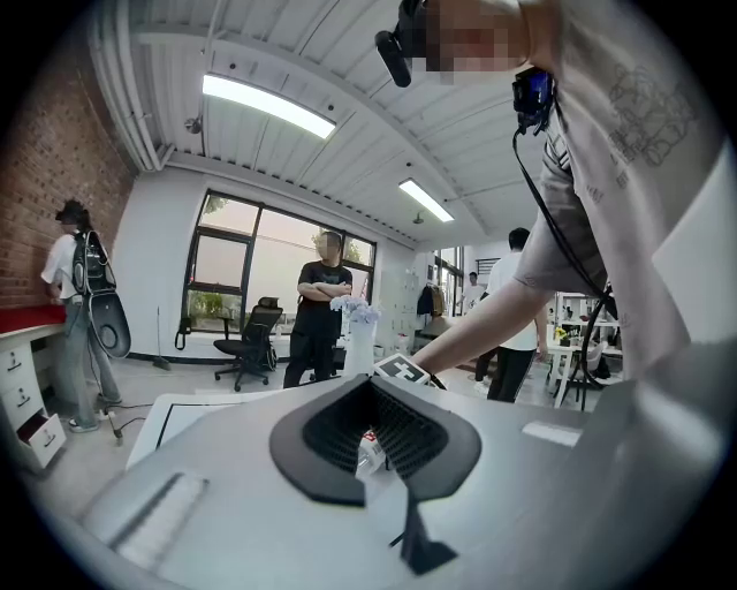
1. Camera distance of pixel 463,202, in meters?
Approx. 2.33 meters
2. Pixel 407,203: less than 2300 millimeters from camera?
No
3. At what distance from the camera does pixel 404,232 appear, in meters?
Approx. 4.22 meters
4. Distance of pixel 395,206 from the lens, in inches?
Approx. 121 inches
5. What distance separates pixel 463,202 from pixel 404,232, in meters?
Approx. 1.97 meters
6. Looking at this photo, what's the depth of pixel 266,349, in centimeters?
Approx. 203 centimeters
